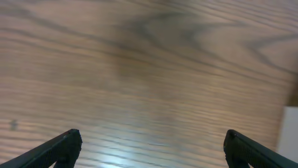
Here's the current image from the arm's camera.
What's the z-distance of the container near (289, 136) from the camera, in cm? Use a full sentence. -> The z-distance from the camera to the container near (289, 136) is 24.2 centimetres.
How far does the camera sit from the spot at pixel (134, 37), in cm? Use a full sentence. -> From the lens, the spot at pixel (134, 37) is about 25.6 centimetres away.
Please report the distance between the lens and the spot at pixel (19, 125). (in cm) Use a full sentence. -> The spot at pixel (19, 125) appears at a camera distance of 23.1 centimetres.
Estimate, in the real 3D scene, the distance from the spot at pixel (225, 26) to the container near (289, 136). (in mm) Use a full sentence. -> In the real scene, the spot at pixel (225, 26) and the container near (289, 136) are separated by 210 millimetres, point to point.
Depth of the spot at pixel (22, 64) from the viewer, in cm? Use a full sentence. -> The distance between the lens and the spot at pixel (22, 64) is 24.0 centimetres.
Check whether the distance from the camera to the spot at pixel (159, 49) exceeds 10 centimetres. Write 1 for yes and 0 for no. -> 1
